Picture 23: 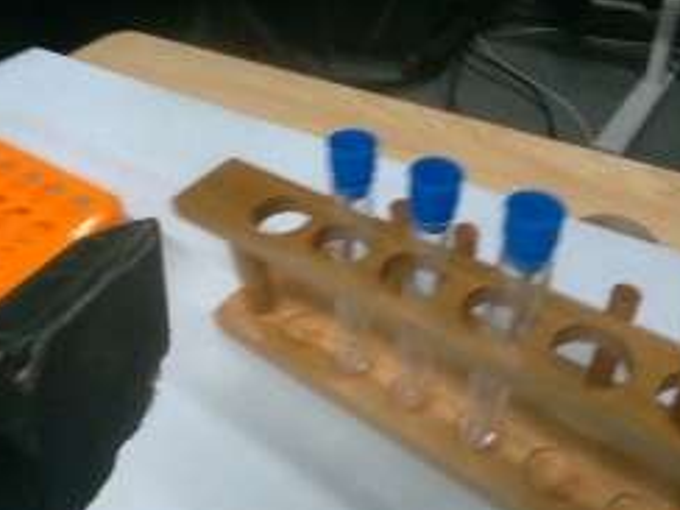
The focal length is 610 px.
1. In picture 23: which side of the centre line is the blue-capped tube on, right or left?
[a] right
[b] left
[a]
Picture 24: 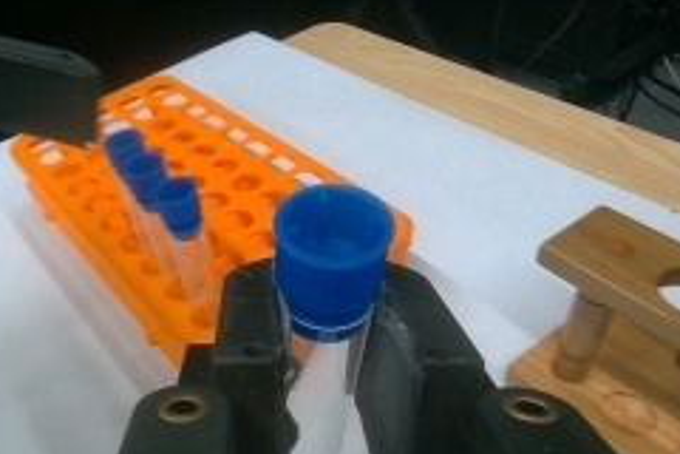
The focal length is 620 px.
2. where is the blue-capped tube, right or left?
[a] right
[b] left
[b]
